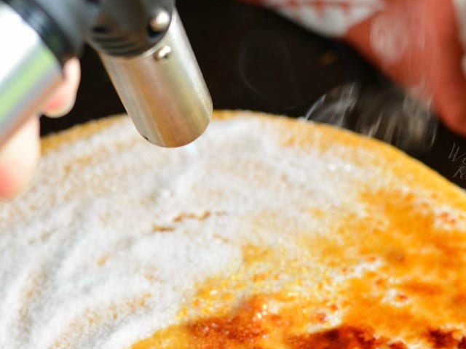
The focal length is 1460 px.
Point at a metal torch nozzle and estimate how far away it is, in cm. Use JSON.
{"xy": [164, 89], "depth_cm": 47.0}
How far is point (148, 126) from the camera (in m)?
0.494
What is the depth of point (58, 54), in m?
0.383
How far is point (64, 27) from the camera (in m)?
0.382
